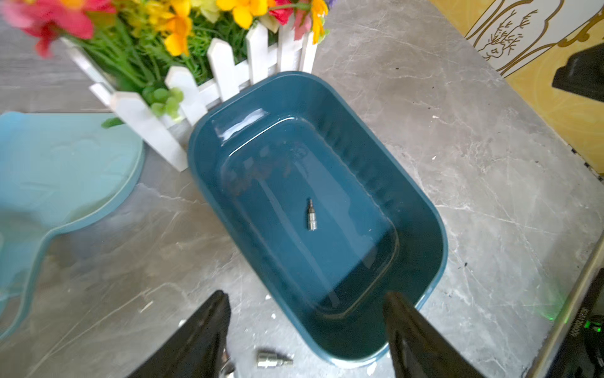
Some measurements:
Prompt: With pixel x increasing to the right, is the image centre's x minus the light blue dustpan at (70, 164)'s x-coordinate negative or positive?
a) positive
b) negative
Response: a

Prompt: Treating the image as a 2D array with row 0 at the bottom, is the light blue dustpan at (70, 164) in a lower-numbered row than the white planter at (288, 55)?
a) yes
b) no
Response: a

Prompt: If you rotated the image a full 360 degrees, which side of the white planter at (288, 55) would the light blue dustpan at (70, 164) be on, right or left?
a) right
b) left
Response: b

